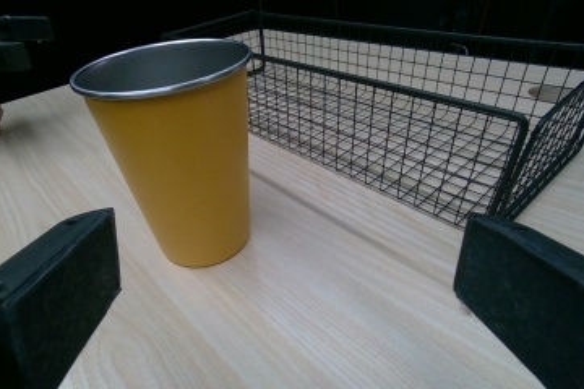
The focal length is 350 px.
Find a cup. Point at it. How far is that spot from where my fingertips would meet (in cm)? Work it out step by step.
Where the fingertips would meet: at (278, 221), depth ~ 11.2 cm
Cup: at (179, 149), depth ~ 15.4 cm
Forward = object depth - fingertip depth = 15.4 - 11.2 = 4.2 cm
Right of the fingertips ~ -4.0 cm
Down from the fingertips ~ -2.8 cm
Total distance = sqrt(forward**2 + right**2 + down**2) = sqrt(4.2**2 + (-4.0)**2 + (-2.8)**2) = 6.4 cm
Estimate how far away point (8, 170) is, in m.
0.34
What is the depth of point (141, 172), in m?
0.16
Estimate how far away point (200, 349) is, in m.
0.17
